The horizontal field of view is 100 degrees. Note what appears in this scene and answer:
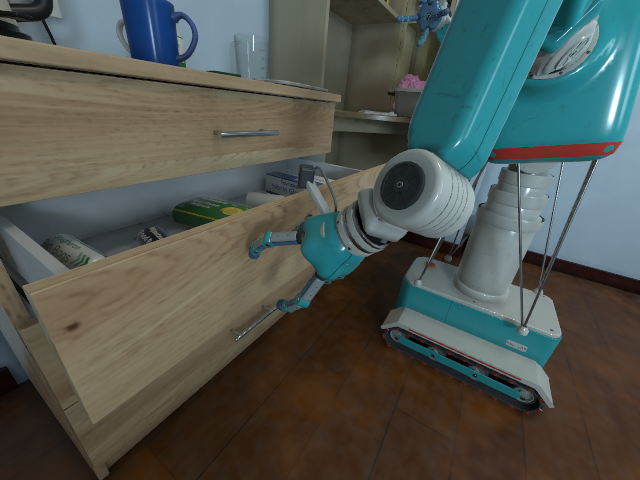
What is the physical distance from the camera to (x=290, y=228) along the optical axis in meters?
0.475

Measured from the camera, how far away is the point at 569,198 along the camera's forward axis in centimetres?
147.6

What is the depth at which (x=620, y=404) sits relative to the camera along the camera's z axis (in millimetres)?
852

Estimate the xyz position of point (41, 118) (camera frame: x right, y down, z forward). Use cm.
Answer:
(-34.2, -14.9, 33.1)

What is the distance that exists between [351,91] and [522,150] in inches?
52.46

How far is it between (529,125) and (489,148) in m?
0.489

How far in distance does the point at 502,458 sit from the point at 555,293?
42.15 inches

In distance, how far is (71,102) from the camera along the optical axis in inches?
13.76

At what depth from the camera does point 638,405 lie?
0.855 meters

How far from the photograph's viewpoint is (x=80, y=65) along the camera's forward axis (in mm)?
338

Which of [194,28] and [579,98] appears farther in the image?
[579,98]

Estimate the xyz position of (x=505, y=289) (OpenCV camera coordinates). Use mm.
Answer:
(592, 158, 860)

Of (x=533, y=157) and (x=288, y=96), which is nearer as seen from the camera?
(x=533, y=157)

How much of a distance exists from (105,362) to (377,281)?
3.941ft

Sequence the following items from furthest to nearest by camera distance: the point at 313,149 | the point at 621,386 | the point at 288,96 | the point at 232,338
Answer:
the point at 621,386 → the point at 313,149 → the point at 232,338 → the point at 288,96

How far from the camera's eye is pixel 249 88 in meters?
0.562

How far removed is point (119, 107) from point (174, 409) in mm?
732

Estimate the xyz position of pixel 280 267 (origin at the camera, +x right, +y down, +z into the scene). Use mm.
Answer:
(-71, 50, 486)

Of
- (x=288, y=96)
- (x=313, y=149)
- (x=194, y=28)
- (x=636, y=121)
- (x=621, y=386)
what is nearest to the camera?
(x=194, y=28)

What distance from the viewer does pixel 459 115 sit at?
0.202 metres

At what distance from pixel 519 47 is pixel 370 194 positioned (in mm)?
151

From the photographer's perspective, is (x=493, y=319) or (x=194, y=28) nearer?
(x=194, y=28)

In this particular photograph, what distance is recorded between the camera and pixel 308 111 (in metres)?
0.771
